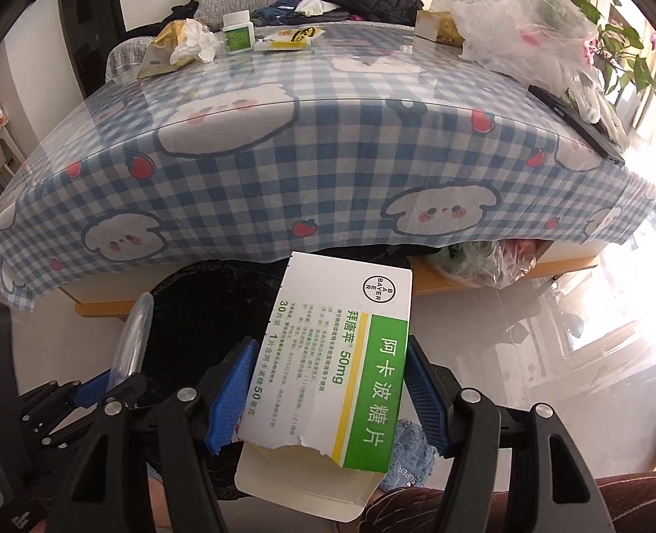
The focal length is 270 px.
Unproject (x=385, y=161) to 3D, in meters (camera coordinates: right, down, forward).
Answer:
(0.044, -0.081, 0.195)

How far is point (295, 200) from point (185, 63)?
1.024 ft

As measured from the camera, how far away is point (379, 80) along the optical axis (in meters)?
0.18

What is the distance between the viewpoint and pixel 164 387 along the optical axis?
316 mm

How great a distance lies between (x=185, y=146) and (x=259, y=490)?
213mm

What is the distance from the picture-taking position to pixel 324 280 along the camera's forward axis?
123mm

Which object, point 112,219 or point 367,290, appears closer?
point 367,290

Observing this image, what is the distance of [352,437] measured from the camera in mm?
84

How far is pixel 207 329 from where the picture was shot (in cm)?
39.8

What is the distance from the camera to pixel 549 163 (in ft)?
0.62

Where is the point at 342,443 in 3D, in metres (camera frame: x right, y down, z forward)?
(0.005, 0.064, 0.083)

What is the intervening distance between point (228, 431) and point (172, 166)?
0.19 meters

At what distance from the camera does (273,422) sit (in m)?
0.09

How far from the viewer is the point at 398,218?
0.842 ft

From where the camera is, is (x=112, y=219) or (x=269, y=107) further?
(x=112, y=219)

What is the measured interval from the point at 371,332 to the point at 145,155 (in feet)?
0.65

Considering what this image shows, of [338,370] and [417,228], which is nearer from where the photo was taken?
[338,370]
